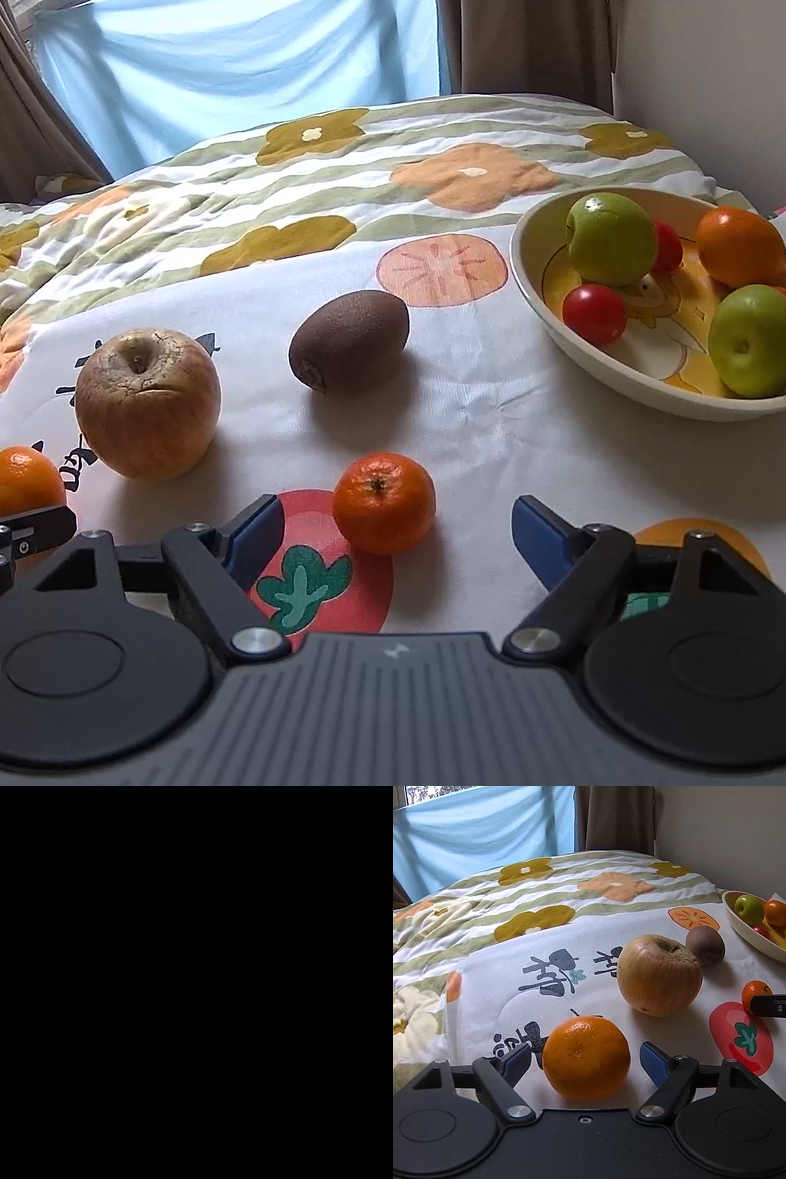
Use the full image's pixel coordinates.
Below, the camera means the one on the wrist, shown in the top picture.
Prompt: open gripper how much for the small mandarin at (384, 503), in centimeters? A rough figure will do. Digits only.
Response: 4

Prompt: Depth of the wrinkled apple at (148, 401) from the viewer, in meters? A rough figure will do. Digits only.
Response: 0.18

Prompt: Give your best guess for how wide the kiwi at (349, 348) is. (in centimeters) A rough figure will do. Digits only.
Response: 6

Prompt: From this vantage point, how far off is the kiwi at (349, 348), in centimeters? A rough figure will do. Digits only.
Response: 22

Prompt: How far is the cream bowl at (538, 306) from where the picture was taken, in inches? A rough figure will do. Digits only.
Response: 8

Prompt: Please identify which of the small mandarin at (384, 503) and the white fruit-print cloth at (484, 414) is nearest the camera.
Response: small mandarin

